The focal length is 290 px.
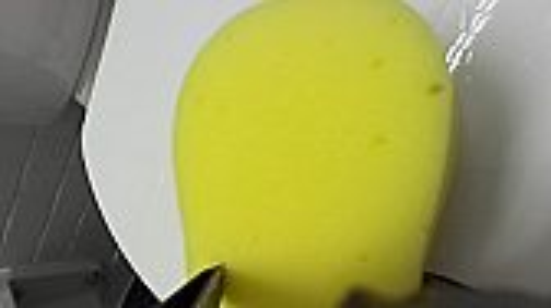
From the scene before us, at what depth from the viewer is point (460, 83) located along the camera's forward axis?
0.406ft

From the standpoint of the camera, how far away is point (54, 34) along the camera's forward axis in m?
0.325

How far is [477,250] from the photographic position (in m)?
0.117

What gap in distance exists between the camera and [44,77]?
35.0cm

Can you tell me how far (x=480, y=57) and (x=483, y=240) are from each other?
7.7 cm

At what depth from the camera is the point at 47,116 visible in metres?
0.444

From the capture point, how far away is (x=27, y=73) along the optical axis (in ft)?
1.103

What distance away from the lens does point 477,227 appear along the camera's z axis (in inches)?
4.65

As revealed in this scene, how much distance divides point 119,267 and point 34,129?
595mm

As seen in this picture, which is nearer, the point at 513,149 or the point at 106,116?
the point at 513,149

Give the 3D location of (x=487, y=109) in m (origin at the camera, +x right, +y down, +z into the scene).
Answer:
(0.092, -0.020, 0.119)

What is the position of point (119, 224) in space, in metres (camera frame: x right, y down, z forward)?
(-0.151, 0.069, 0.292)

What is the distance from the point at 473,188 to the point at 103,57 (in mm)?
386

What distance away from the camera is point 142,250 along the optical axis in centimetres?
26.5

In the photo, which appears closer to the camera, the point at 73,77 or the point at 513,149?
the point at 513,149

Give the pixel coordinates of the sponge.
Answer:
(316, 149)

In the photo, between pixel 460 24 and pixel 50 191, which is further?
pixel 50 191
